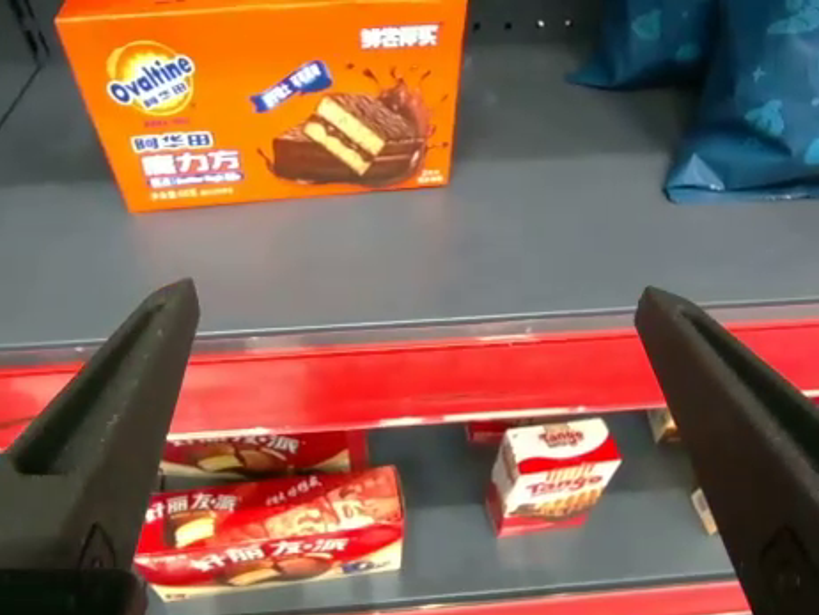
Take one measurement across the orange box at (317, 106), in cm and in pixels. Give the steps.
Real size ~ 17.4 cm
Opposite edges: (87, 106), (454, 106)
Size in the image = 454 - 87 = 367 px
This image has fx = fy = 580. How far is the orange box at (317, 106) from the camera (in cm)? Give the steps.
Distance from the camera = focal length * real size / size in the image = 580 * 17.4 / 367 = 27.5 cm
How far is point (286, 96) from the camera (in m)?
0.276
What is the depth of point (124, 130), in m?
0.276
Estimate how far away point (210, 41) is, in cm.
25.2
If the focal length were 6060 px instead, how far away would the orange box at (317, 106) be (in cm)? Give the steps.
Distance from the camera = focal length * real size / size in the image = 6060 * 17.4 / 367 = 287.3 cm
